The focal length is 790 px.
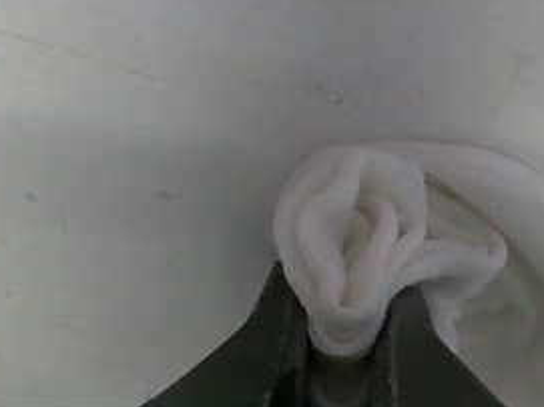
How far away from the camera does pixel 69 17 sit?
127 millimetres

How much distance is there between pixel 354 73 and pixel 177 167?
3.6 cm

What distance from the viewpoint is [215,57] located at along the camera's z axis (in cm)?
13.4

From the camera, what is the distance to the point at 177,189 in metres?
0.146

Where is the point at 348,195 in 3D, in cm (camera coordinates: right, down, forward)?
(1.4, -0.1, 13.9)

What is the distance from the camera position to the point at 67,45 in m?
0.129

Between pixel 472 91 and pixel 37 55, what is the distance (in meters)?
0.076

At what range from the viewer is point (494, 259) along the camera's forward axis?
154mm

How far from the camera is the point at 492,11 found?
0.450 feet

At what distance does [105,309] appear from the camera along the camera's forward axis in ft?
0.517

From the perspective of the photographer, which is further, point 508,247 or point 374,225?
point 508,247

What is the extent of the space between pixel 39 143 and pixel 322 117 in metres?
0.048

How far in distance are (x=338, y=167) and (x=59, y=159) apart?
0.048 m

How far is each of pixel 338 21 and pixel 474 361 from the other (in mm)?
88

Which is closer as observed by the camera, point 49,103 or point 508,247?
point 49,103

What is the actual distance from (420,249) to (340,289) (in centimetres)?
2.4

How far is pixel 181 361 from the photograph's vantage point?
168 millimetres

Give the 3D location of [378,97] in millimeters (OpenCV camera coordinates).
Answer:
(20, -19, 143)

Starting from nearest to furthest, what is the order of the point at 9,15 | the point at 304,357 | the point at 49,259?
the point at 304,357 < the point at 9,15 < the point at 49,259

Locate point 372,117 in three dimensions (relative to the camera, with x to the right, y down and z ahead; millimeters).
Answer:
(19, -16, 145)

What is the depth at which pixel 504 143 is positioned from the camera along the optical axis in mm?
153

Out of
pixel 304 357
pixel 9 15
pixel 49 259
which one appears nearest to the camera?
pixel 304 357

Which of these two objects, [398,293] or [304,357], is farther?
[398,293]
